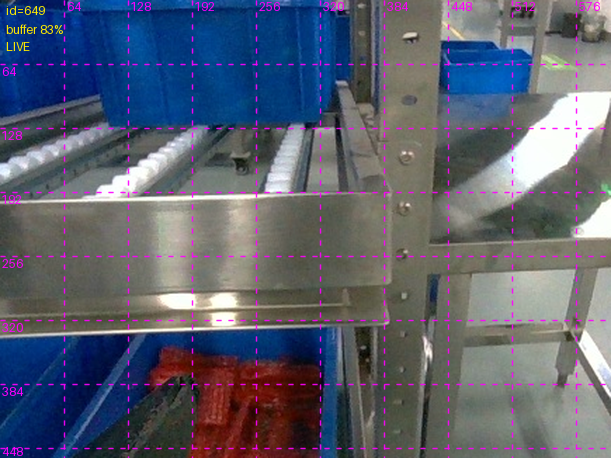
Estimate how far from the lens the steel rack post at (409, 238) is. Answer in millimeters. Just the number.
531
